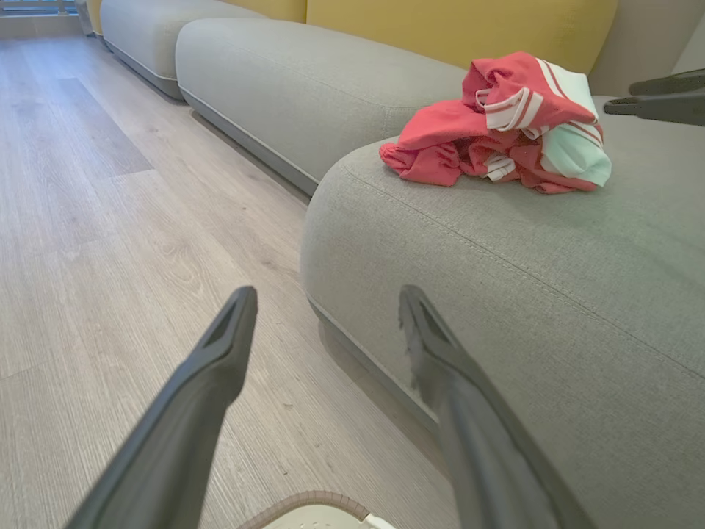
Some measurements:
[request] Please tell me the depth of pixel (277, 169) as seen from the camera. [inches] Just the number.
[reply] 41.8
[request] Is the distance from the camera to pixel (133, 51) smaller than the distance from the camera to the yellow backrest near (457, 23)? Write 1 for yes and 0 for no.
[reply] 0
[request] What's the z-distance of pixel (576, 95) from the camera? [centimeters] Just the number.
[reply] 35.5
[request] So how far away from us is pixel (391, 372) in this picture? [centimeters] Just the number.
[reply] 48.7
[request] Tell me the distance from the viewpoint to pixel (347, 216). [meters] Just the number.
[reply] 0.465
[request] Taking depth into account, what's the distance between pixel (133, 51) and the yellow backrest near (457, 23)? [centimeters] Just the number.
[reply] 153.5
